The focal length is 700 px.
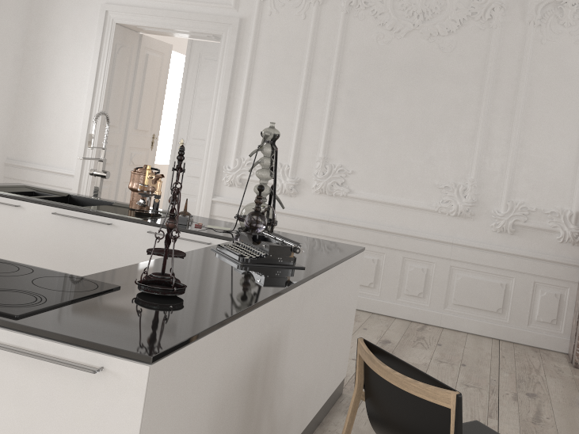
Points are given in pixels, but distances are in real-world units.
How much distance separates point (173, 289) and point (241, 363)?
0.34 m

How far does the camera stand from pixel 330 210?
21.9 ft

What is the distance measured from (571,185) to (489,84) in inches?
44.9

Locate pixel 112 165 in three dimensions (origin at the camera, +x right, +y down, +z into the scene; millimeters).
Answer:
(-1957, -570, 7808)

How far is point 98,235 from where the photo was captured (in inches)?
160

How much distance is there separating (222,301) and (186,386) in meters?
0.45

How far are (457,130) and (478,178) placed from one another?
475 mm

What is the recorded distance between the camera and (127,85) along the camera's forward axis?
7755 millimetres

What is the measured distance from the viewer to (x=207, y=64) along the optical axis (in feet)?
24.7

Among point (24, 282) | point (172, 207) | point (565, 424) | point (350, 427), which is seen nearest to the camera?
point (24, 282)

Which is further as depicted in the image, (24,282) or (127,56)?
(127,56)

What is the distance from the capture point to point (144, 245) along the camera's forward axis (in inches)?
156

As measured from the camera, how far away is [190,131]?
7664mm

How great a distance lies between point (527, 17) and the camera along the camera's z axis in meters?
6.03

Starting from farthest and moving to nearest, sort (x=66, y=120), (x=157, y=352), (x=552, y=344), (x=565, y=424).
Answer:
1. (x=66, y=120)
2. (x=552, y=344)
3. (x=565, y=424)
4. (x=157, y=352)

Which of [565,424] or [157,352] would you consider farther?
[565,424]

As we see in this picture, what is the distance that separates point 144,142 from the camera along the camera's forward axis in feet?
27.0

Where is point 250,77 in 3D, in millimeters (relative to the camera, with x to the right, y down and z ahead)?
(-384, -1375, 6817)

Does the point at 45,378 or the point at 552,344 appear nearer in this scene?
the point at 45,378

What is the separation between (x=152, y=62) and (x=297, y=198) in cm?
264

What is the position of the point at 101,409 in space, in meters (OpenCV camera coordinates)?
(-0.44, 0.45, 1.74)

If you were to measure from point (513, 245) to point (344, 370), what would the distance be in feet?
8.62

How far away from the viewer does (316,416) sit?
3695 millimetres
